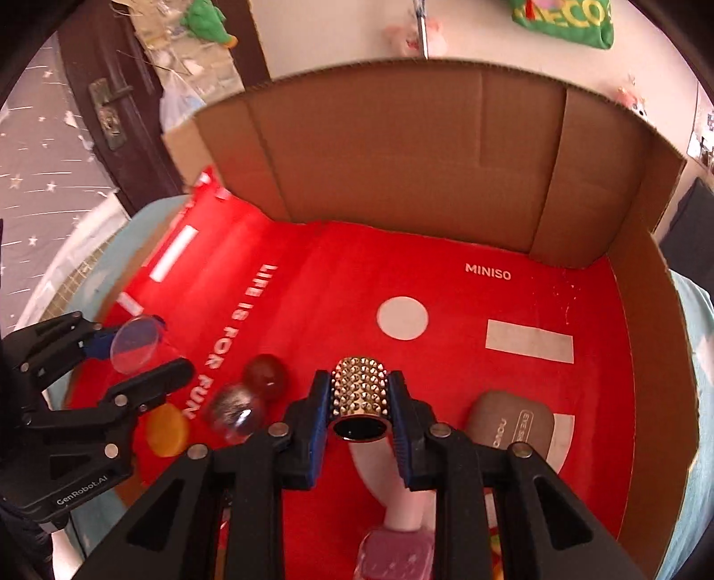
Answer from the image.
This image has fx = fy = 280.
Question: How far does the camera sit from the point at (465, 442) in cm? A rough figure will do. Digits only.
Answer: 7

Question: Checking: how far is the point at (166, 428) from my camera right now in cm? A rough figure will do. Digits only.
Answer: 13

Question: the depth at the point at (347, 201) in cm? A rough figure will do. Digits only.
Answer: 21

Question: What's the depth of the point at (266, 276) in this frame in cm? A rough figure will do. Digits only.
Answer: 21

Question: From the camera's point of view, is the point at (293, 106) or the point at (132, 246) farther away?
Answer: point at (132, 246)

